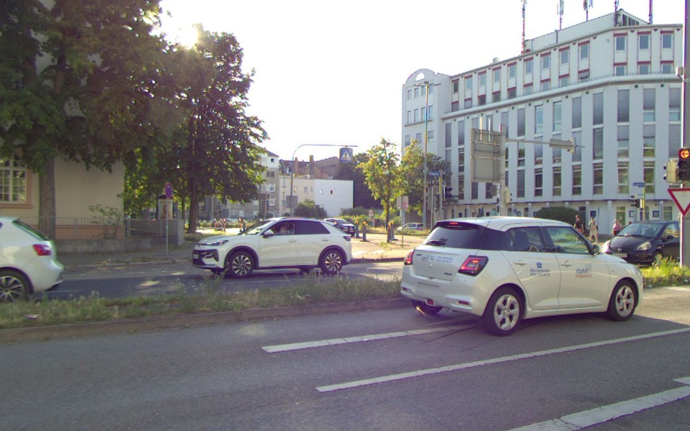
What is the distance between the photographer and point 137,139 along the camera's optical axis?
19306 mm

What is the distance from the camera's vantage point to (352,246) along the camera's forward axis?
14743mm

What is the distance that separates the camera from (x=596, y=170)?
5955 cm

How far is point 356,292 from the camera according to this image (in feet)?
27.4

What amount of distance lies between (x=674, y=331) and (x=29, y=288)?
9.20 m

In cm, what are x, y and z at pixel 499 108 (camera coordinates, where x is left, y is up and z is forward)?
(-1955, 1289, 6467)

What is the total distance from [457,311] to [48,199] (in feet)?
60.3

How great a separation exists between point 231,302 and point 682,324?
6407 mm

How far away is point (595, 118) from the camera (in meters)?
54.8

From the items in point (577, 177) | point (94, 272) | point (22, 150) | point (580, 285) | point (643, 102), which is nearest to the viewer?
point (580, 285)

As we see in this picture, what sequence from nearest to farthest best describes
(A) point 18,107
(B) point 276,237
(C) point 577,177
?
(B) point 276,237 → (A) point 18,107 → (C) point 577,177

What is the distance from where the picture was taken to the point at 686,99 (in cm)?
5232

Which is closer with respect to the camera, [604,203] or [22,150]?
[22,150]

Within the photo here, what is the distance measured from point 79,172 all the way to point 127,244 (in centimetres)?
431

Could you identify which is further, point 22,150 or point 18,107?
point 22,150

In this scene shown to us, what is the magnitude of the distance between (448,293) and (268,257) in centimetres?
736

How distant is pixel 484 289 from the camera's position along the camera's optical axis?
20.9ft

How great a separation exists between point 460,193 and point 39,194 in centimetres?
5693

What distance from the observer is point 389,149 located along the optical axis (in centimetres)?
5424

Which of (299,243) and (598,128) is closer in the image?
(299,243)

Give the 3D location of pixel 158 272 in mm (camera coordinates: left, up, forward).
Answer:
(4884, -1442, 13514)

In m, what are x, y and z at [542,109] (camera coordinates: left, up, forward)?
(-23.08, 11.89, 59.88)

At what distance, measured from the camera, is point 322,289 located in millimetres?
8256
